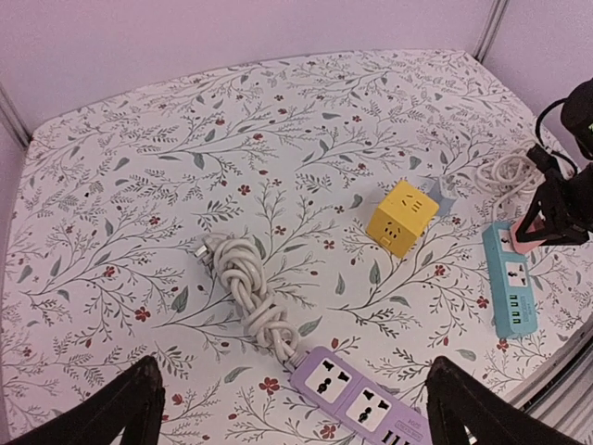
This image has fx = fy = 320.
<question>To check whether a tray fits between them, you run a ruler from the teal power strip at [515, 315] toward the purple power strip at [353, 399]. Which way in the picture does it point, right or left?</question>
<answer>left</answer>
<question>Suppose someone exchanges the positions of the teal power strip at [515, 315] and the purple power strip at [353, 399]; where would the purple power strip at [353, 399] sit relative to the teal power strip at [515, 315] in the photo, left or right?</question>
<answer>right</answer>
